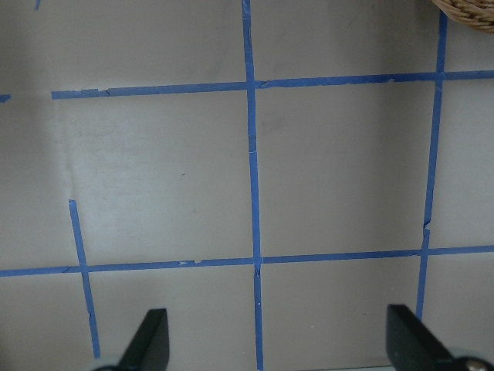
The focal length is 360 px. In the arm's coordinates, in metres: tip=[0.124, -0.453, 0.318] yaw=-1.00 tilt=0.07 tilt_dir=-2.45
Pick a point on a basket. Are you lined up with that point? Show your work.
Basket: at (474, 13)
Where the gripper would land: (255, 184)
Offset right in the image ≈ 0.221 m
Offset up in the image ≈ 0.186 m
Image right, in the arm's axes = (cos(yaw), sin(yaw)) = (cos(-1.00), sin(-1.00)) = (0.540, -0.841)
Image up, in the arm's axes = (-sin(yaw), cos(yaw)) = (0.841, 0.540)
Move = offset right · image right + offset up · image up = 0.221 · (0.540, -0.841) + 0.186 · (0.841, 0.540) = (0.276, -0.085) m
Goal = tip + move = (0.124, -0.453) + (0.276, -0.085) = (0.400, -0.538) m
Length of the move = √(0.276² + (-0.085)²) = 0.289 m
Lined up (within 0.02 m)? 0.289 ≥ 0.02, so no
